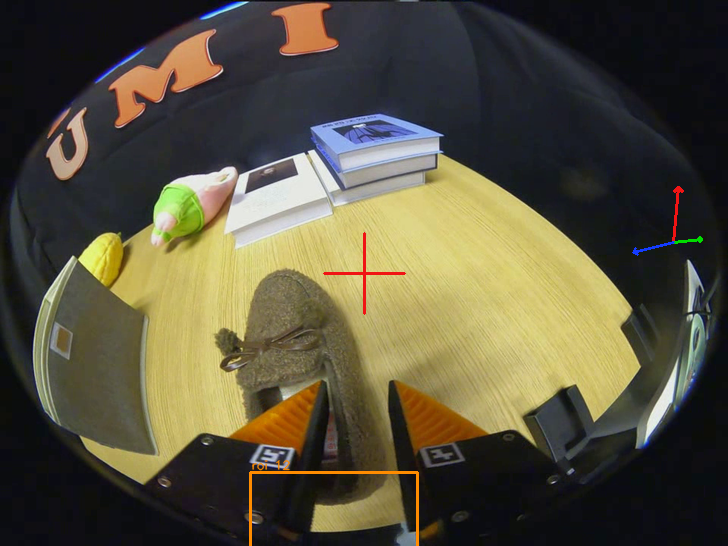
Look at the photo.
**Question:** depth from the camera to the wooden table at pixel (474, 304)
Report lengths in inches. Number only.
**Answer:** 9

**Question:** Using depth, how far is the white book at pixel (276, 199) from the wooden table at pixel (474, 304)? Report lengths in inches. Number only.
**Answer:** 13

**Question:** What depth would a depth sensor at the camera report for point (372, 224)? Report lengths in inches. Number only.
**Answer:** 13

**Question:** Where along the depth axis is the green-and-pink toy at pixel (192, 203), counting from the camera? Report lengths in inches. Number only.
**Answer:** 13

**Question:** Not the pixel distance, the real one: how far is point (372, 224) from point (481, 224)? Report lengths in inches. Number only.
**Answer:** 6

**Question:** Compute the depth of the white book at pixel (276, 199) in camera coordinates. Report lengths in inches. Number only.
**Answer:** 14

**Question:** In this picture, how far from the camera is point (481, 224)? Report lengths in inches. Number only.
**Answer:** 12

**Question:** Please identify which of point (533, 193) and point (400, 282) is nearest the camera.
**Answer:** point (400, 282)

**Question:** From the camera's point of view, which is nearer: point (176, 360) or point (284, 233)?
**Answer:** point (176, 360)

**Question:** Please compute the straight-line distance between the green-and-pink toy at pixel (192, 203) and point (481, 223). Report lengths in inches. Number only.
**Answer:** 18

